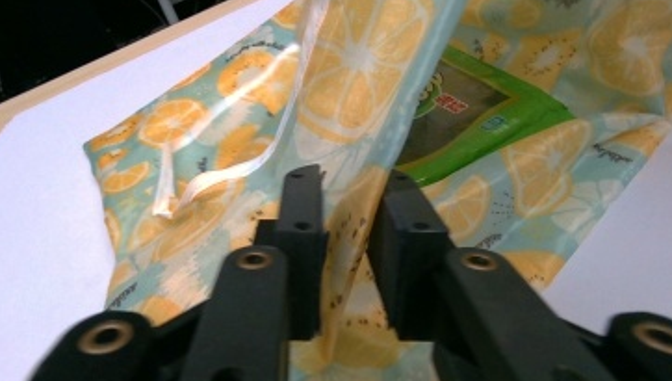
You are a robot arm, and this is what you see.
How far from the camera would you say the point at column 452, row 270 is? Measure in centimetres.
7.3 cm from the camera.

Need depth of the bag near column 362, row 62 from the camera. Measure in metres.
The depth is 0.112 m.

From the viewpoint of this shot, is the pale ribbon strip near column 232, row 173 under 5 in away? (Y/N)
N

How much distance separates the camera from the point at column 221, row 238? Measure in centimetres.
About 19.5 cm from the camera.

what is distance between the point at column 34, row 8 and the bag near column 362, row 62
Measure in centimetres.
Estimated: 190.3 cm.

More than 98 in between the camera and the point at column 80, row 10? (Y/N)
N

